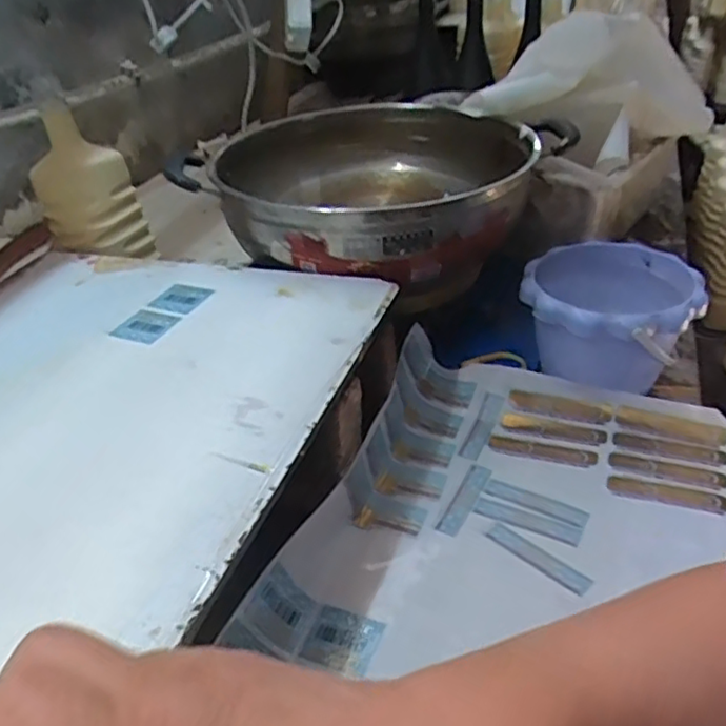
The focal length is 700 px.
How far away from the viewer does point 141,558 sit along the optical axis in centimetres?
38.2

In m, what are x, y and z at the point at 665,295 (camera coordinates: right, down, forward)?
(0.294, -0.066, 0.678)

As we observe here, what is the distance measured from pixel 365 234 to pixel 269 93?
0.780m

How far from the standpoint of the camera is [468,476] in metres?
0.594

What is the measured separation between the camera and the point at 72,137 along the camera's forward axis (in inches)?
27.68

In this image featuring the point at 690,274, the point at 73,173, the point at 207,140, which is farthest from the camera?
the point at 207,140

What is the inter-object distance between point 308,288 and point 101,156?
11.22 inches

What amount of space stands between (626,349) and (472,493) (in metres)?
0.180

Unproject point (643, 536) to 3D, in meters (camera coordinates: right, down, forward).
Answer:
(0.215, 0.133, 0.535)

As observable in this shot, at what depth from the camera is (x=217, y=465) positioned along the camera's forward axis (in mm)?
437

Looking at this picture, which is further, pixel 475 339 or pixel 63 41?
pixel 63 41

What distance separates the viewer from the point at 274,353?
0.527 meters

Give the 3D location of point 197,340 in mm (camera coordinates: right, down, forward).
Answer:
(-132, -18, 556)

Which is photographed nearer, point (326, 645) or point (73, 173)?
point (326, 645)

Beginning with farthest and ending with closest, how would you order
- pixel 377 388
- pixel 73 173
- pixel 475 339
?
pixel 475 339 > pixel 73 173 > pixel 377 388

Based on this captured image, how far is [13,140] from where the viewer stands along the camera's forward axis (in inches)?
38.70

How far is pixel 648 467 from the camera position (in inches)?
23.35

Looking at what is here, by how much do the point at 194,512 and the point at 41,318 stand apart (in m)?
0.316

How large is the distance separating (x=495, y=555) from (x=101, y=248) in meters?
0.508

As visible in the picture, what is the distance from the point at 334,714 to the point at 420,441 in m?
0.429

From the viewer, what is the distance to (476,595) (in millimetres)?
488

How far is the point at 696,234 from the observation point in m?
1.527

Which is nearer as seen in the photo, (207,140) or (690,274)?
(690,274)
